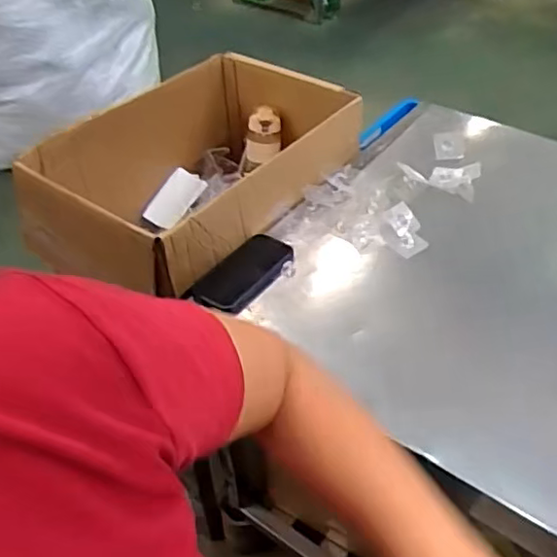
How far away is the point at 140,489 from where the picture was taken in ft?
0.87

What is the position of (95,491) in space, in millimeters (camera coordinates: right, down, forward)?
(-72, 84, 245)

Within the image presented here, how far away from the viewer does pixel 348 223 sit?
1061 millimetres

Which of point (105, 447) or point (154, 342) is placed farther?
point (154, 342)

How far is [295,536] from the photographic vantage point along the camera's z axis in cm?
130.1

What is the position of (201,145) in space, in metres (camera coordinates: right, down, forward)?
(-0.173, -0.301, 1.387)

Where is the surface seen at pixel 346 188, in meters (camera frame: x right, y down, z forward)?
(0.125, -0.166, 1.115)

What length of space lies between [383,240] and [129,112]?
54.5cm

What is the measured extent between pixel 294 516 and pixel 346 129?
0.81 meters

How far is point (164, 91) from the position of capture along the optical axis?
1190 millimetres

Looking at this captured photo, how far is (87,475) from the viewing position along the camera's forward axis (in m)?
0.24

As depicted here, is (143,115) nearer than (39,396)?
No

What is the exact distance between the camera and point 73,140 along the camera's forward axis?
1.14 meters

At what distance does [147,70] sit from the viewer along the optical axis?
264.7cm

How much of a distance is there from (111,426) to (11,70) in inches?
94.89

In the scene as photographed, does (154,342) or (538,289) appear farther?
(538,289)

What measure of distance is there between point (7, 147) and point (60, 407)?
8.517ft

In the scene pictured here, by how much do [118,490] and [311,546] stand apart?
3.743ft

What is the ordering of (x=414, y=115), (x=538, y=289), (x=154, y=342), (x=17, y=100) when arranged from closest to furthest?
1. (x=154, y=342)
2. (x=538, y=289)
3. (x=414, y=115)
4. (x=17, y=100)

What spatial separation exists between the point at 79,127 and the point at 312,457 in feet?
3.02

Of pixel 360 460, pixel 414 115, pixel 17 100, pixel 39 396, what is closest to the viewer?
pixel 39 396

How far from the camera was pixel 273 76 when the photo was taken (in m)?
1.26

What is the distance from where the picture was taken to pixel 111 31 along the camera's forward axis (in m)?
2.31
